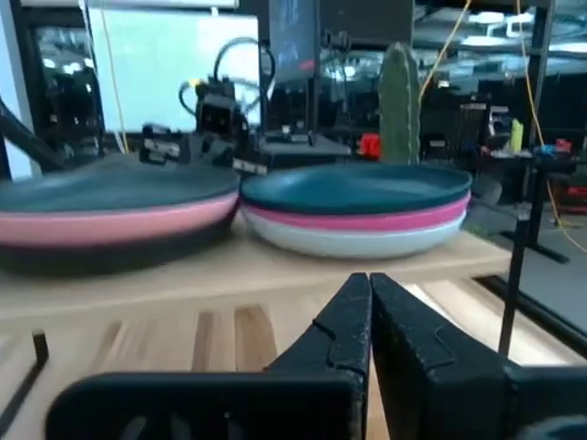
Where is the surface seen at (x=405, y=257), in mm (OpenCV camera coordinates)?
(83, 28, 286)

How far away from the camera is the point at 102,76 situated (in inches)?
115.46

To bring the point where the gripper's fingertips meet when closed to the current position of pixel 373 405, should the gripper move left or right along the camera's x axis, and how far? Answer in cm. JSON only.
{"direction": "right", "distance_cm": 4.9}

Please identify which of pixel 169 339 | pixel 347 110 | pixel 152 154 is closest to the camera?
pixel 169 339

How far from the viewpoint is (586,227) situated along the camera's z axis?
3.459 metres

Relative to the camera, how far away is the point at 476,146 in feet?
7.794

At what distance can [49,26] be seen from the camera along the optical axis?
127.06 inches

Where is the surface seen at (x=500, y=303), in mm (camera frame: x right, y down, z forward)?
(282, 115, 512)

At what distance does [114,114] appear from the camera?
3017 mm

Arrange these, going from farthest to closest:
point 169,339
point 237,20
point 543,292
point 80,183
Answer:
point 237,20 → point 543,292 → point 169,339 → point 80,183

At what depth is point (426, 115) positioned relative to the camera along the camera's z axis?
2.285 metres

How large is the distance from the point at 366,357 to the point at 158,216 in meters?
0.212

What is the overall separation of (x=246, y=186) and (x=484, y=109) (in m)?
2.410

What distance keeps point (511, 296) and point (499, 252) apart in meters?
0.035

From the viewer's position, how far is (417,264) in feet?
0.905

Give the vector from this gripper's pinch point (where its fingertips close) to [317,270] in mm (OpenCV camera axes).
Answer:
(-5, 17, 166)

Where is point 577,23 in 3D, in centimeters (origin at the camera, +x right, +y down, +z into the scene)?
(297.5, -206.4, 382.8)

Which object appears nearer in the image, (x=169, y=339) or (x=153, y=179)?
(x=153, y=179)

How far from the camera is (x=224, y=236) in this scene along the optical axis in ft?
1.124

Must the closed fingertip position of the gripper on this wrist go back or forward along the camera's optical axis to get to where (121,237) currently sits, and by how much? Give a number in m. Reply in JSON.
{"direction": "forward", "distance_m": 0.138}

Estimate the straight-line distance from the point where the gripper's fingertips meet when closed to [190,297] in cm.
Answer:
16.0

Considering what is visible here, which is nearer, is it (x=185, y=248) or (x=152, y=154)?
(x=185, y=248)

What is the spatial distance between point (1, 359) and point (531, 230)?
3395mm

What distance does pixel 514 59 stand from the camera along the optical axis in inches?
144.89

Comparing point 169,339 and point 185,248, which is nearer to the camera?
point 185,248

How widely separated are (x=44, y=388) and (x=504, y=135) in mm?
2911

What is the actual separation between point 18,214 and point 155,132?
1.241 ft
